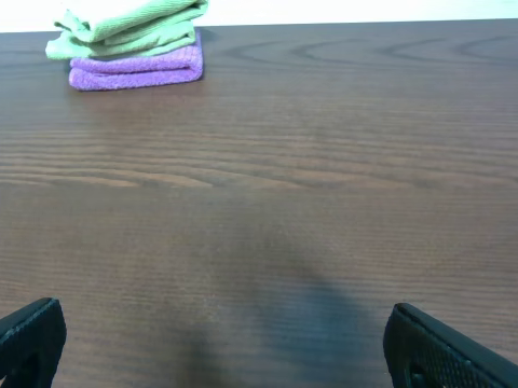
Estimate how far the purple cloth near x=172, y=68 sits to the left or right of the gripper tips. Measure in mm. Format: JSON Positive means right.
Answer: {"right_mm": -58}
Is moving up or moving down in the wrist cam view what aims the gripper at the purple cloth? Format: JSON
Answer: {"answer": "up"}
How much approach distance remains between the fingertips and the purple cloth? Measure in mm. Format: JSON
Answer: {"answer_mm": 357}
